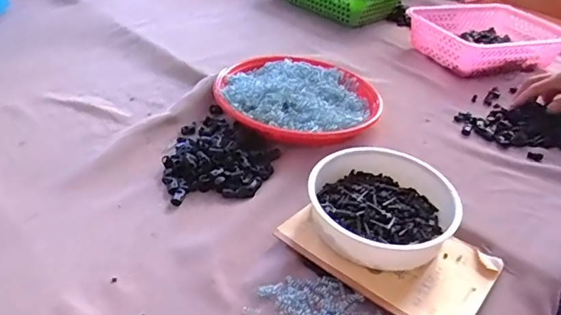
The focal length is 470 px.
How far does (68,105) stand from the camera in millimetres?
705

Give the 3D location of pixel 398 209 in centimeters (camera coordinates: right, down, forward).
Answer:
(13.5, 6.0, 54.6)

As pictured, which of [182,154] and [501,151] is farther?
[501,151]

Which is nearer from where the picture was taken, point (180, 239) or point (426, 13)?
point (180, 239)

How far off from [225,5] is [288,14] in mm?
163

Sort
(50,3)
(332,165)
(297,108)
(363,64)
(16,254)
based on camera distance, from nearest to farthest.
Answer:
(16,254), (332,165), (297,108), (363,64), (50,3)

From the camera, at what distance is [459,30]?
106.8cm

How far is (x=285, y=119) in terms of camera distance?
0.665 meters

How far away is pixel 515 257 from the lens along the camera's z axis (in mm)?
525

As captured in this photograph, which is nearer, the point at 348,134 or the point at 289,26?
the point at 348,134

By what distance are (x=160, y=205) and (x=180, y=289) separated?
12.8 centimetres

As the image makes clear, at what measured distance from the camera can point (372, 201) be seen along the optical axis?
1.784 ft

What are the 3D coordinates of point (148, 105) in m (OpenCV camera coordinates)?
(-0.209, -0.083, 0.745)

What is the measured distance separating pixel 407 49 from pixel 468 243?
0.572 meters

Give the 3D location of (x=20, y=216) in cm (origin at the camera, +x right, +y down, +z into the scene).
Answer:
(-28.1, 6.4, 50.8)

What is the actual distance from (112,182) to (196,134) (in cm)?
14.4

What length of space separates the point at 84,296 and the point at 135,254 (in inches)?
2.61

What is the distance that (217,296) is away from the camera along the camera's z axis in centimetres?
45.6

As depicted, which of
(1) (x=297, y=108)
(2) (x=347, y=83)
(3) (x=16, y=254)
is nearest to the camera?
(3) (x=16, y=254)

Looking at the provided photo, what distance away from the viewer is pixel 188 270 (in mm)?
481

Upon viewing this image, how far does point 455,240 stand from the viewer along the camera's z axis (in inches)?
21.36

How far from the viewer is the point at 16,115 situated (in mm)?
672

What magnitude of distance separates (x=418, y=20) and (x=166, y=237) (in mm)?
691
